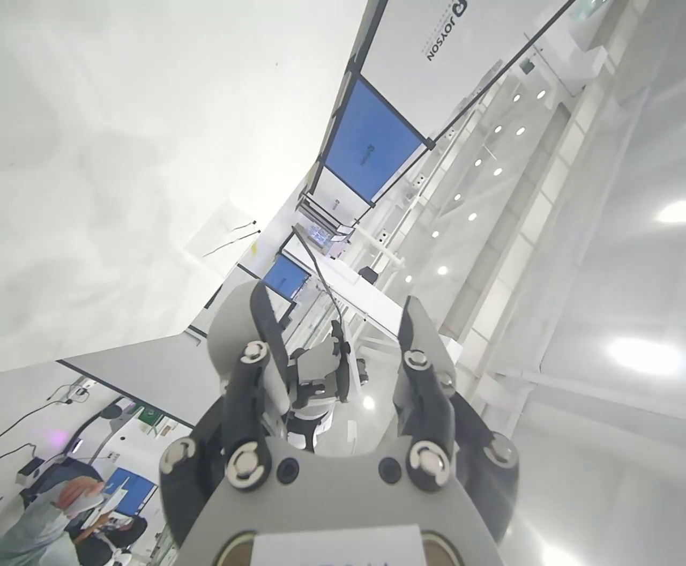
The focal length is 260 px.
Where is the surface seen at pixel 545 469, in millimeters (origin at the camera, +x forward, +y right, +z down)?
(2145, 1930, 1571)

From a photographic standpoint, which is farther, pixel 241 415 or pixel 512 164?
pixel 512 164

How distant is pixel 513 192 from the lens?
3.73 m

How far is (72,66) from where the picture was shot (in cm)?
10.6

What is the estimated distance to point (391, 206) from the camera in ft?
15.58

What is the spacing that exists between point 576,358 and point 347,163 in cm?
315.2

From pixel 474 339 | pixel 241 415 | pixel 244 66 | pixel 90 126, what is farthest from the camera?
pixel 474 339

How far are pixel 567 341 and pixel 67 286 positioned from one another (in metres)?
3.55

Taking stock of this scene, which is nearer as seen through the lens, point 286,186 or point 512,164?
point 286,186

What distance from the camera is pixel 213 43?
0.565ft

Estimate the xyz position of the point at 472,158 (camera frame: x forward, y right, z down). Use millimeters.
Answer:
(4788, 2698, -2687)

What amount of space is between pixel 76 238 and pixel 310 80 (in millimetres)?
368

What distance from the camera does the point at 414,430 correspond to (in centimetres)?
6.9

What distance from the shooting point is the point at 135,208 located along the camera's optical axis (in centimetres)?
22.1

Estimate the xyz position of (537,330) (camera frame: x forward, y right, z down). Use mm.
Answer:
(2800, 2324, 385)

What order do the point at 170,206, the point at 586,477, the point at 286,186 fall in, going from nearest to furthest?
the point at 170,206 → the point at 286,186 → the point at 586,477

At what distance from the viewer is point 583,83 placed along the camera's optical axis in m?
3.56

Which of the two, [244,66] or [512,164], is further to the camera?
[512,164]

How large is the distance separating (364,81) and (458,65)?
75.7cm

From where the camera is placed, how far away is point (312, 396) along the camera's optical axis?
8.62 inches

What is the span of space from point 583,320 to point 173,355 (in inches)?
139.38

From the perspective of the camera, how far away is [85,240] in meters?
0.19

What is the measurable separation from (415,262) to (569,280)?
7.662ft
